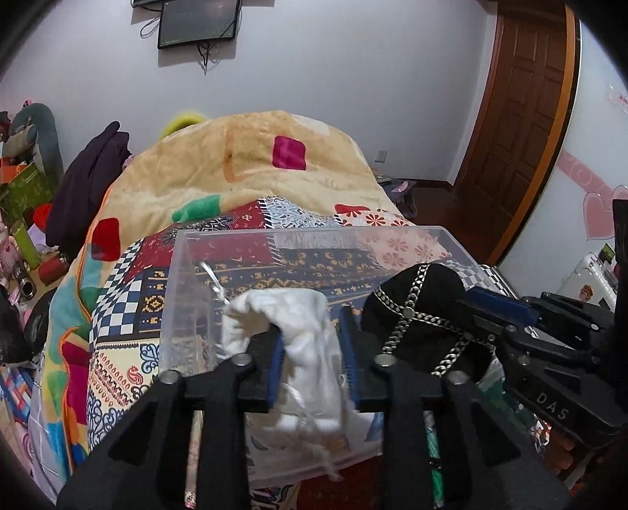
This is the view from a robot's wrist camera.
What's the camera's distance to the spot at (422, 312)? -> Around 14.8cm.
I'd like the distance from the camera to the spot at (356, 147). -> I'd estimate 69.7cm.
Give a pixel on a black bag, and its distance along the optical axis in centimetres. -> (416, 314), 15.1cm
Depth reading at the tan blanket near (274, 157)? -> That's 53.3cm.
